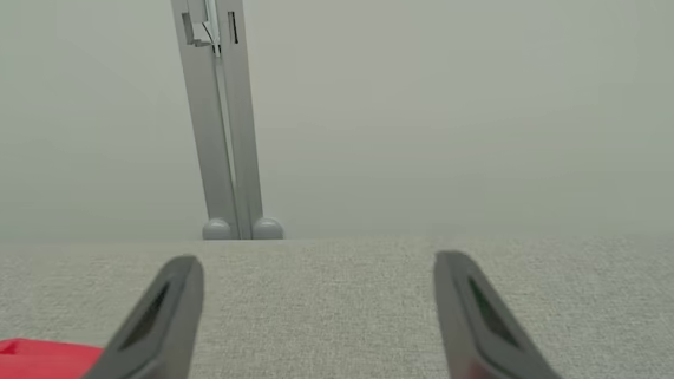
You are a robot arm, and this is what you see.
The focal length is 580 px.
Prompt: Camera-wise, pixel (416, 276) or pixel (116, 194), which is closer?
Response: pixel (416, 276)

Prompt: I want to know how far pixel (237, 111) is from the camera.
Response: 71.1 cm

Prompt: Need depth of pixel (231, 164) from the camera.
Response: 74.1 cm

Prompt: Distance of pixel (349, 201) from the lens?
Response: 75.4 cm

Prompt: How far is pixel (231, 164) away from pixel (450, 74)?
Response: 28.5 cm

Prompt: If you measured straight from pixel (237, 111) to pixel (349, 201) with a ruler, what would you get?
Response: 18.1 cm

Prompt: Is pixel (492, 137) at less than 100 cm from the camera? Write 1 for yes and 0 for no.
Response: 1

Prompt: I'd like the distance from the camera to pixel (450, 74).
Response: 68.1 cm

